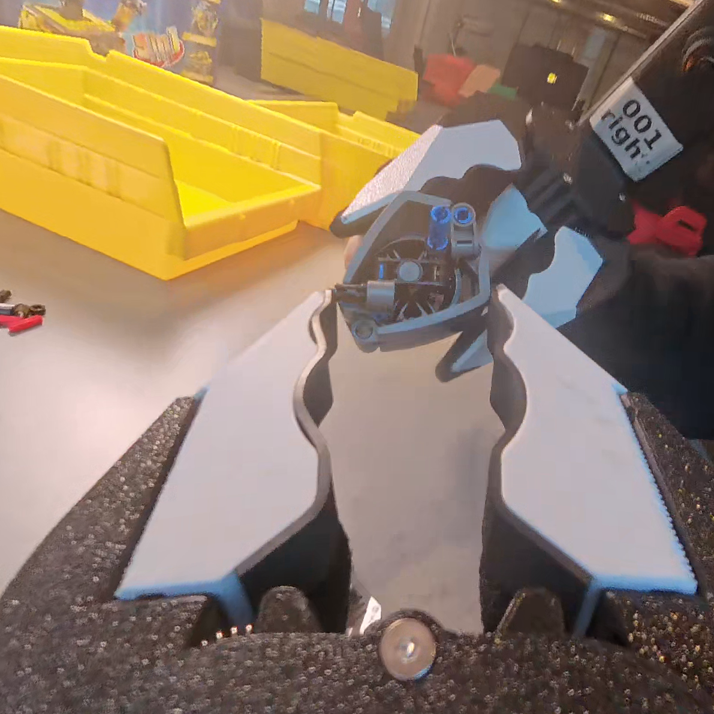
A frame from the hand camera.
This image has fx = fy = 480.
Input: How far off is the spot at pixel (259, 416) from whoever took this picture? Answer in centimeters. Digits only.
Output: 9.2
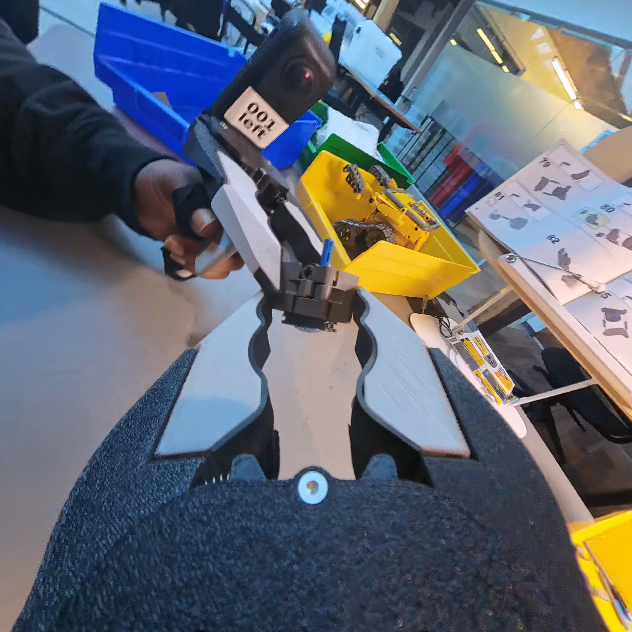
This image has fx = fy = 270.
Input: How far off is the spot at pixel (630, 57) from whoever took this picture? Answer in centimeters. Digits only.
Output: 292.7
